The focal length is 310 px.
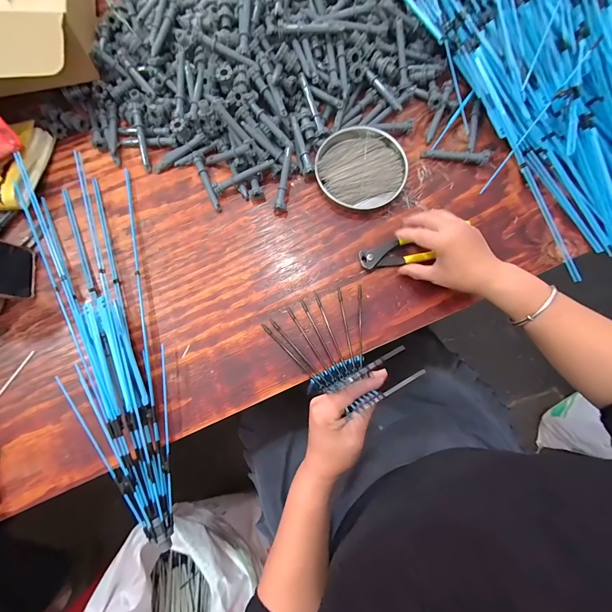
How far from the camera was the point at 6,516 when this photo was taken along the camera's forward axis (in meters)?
0.377

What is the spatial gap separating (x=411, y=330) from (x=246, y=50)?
1.541 ft

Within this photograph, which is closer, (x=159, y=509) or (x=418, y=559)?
(x=418, y=559)

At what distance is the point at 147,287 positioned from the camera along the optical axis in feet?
1.439

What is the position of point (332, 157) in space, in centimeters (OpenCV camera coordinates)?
(4.0, -22.4, 46.3)

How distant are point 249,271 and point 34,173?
343 millimetres

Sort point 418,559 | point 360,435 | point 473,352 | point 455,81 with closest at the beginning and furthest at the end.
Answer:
point 418,559 < point 360,435 < point 455,81 < point 473,352

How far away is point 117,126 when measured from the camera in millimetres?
484

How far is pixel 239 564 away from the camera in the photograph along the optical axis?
2.002 feet

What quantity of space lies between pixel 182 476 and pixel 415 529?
1.006 m

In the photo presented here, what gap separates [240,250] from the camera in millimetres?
448

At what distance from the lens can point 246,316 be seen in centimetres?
42.8

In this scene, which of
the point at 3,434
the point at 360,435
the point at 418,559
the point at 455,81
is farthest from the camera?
the point at 455,81

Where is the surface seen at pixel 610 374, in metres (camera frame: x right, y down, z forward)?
(0.306, 0.068, 0.309)

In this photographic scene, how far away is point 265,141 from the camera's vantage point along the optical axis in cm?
45.0

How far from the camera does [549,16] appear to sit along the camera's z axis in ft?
1.353

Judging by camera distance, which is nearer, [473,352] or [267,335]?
[267,335]

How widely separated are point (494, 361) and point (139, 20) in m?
1.308

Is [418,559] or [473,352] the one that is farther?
[473,352]

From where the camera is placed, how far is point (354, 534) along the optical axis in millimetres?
276

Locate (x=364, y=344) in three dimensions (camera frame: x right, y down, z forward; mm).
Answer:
(78, 51, 414)

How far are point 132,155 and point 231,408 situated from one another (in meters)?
0.421

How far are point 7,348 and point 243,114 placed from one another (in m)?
0.460
